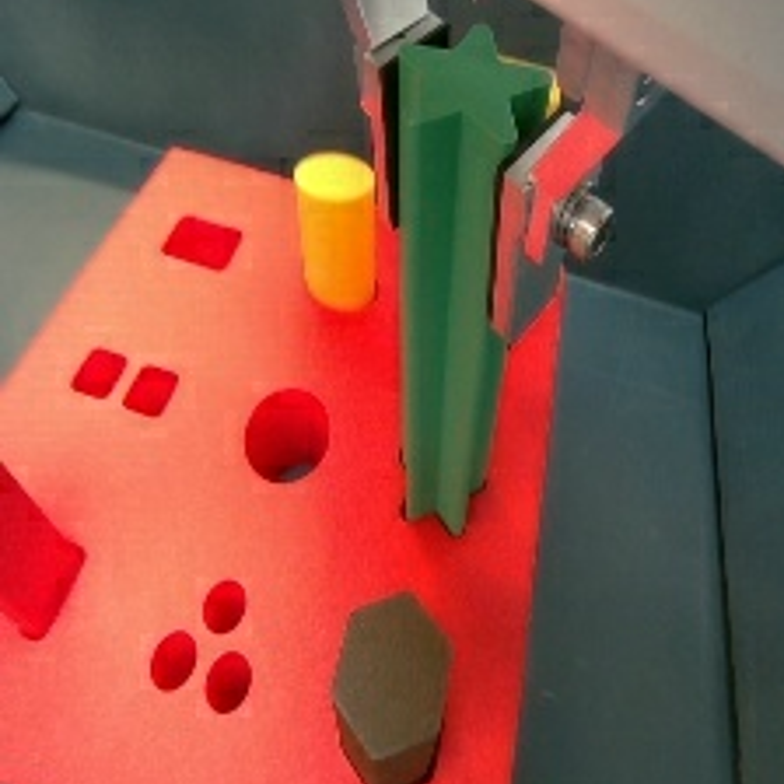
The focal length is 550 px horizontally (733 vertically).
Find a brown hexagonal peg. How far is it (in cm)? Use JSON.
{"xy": [390, 687], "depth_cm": 14.3}
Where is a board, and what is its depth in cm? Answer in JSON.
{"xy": [369, 540], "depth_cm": 21.4}
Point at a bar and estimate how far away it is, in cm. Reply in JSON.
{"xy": [449, 295], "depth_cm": 15.0}
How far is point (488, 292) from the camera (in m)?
0.137
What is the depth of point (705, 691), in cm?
24.7
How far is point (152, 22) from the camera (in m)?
0.346
